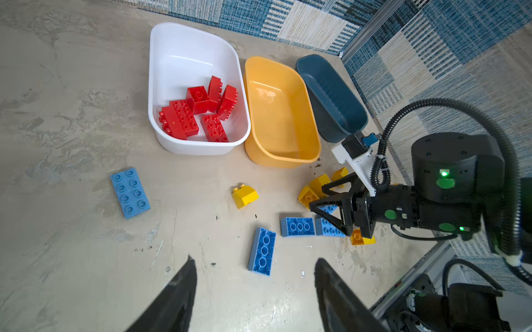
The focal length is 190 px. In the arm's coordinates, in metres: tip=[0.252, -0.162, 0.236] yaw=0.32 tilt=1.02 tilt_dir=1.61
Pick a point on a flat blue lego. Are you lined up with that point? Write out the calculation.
Flat blue lego: at (130, 193)
Going straight down, the gripper lands at: (190, 267)
Error right in the image: about -0.098 m
Error up in the image: about 0.088 m
Image right, in the arm's axes = (cos(yaw), sin(yaw)) = (cos(0.32), sin(0.32)) = (0.949, 0.315)
Image up, in the arm's axes = (-sin(yaw), cos(yaw)) = (-0.315, 0.949)
Move = error right * image right + error up * image up = -0.098 * (0.949, 0.315) + 0.088 * (-0.315, 0.949) = (-0.121, 0.053) m
Target = tip + move = (0.252, -0.162) + (-0.121, 0.053) = (0.131, -0.109) m
Length of the move = sqrt((-0.121)^2 + 0.053^2) = 0.132 m
Lined up (within 0.02 m)? 0.132 >= 0.02, so no
